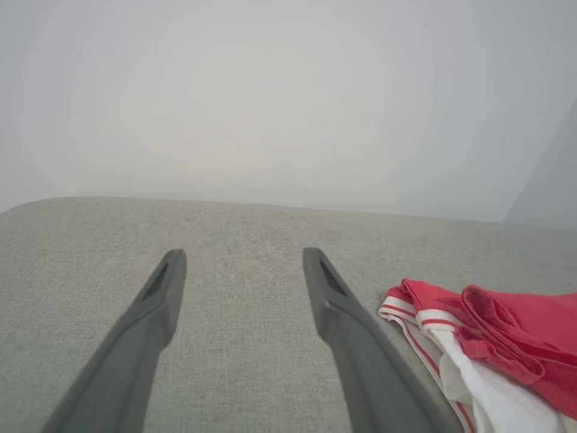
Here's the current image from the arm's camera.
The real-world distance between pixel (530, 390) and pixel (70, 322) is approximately 33 cm.
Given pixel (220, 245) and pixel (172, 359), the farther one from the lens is pixel (220, 245).
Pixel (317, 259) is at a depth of 10 cm.
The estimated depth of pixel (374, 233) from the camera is 35 cm.
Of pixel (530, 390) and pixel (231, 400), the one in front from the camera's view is pixel (231, 400).
